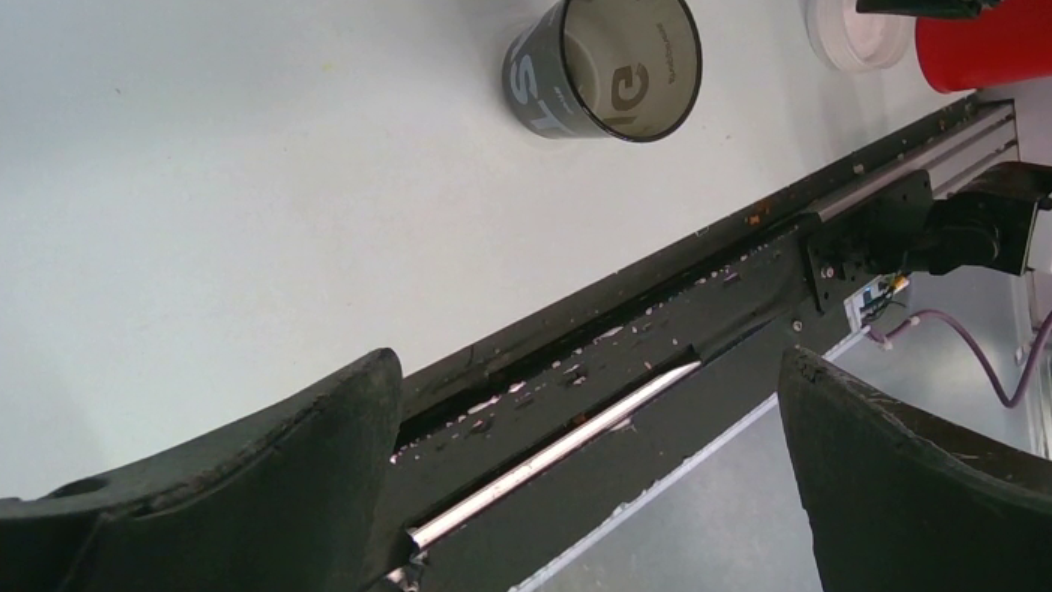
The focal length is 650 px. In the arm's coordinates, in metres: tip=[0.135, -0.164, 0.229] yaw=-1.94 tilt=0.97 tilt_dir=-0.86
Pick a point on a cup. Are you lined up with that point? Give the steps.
Cup: at (603, 66)
Where the gripper would land, going straight down: (347, 293)
Gap right in the image ≈ 0.147 m
Gap up in the image ≈ 0.132 m
Image right, in the arm's axes = (cos(yaw), sin(yaw)) = (cos(-1.94), sin(-1.94)) = (-0.361, -0.933)
Image up, in the arm's axes = (-sin(yaw), cos(yaw)) = (0.933, -0.361)
Move = gap right * image right + gap up * image up = 0.147 * (-0.361, -0.933) + 0.132 * (0.933, -0.361) = (0.070, -0.185) m
New position = tip + move = (0.135, -0.164) + (0.070, -0.185) = (0.205, -0.349) m
Length of the move = sqrt(0.070^2 + (-0.185)^2) = 0.198 m
Lined up (within 0.02 m)? 0.198 >= 0.02, so no
